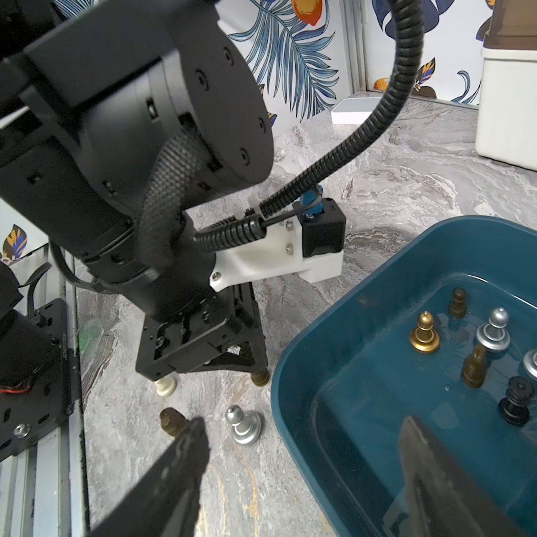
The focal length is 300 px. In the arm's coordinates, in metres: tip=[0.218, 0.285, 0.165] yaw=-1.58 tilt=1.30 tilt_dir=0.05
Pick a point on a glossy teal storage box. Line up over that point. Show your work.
Glossy teal storage box: at (353, 379)
Spot straight below the gripper: (345, 508)
Offset right in the picture ≈ 0.008 m
Offset up in the picture ≈ 0.093 m
Picture right, in the arm's axes = (cos(yaw), sin(yaw)) = (cos(-1.58), sin(-1.58)) = (-0.009, -1.000)
Picture up, in the arm's axes = (-sin(yaw), cos(yaw)) = (1.000, -0.009)
Move = offset right × picture right + offset up × picture up = 0.008 × (-0.009, -1.000) + 0.093 × (1.000, -0.009) = (0.093, -0.009) m
Goal = tip + move = (0.218, 0.285) + (0.093, -0.009) = (0.311, 0.276) m
Distance to move = √(0.093² + (-0.009)²) = 0.093 m
Lined up before the move (within 0.02 m)? 0.093 ≥ 0.02, so no
